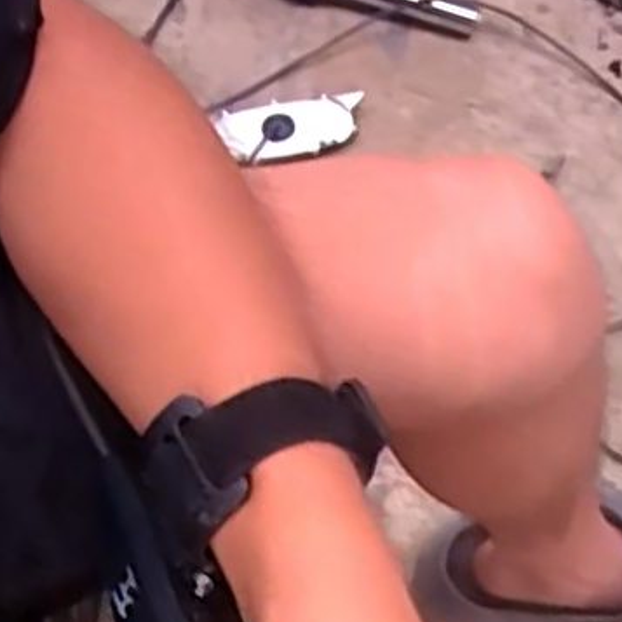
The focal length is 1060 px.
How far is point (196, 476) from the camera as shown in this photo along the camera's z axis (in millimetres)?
283

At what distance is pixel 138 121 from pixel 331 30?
26.95 inches

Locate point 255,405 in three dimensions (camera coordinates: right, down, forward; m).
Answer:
(-0.015, 0.025, 0.286)

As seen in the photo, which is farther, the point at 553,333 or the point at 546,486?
the point at 546,486

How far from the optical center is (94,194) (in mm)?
332

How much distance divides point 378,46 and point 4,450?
2.235 feet

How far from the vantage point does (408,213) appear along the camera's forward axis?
1.178 ft

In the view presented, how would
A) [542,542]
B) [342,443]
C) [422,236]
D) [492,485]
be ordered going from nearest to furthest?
[342,443] → [422,236] → [492,485] → [542,542]

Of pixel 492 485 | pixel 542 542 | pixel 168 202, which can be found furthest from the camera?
pixel 542 542

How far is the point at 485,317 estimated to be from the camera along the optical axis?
0.352 m

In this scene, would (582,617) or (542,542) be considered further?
(582,617)

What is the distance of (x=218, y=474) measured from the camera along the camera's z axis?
0.280m

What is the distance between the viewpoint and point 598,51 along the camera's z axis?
969mm

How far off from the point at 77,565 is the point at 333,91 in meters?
0.586

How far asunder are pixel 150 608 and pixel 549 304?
0.528 feet

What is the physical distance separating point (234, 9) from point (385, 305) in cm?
72.3

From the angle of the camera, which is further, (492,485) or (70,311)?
(492,485)

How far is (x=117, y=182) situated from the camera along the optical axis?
32.9 centimetres

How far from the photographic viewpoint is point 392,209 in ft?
1.182

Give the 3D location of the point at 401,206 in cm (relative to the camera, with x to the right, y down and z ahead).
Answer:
(3.1, -3.6, 36.1)

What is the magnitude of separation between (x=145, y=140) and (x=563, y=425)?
225 mm

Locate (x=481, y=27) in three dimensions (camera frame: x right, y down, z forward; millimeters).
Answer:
(158, -263, 969)

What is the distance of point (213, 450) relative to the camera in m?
0.283
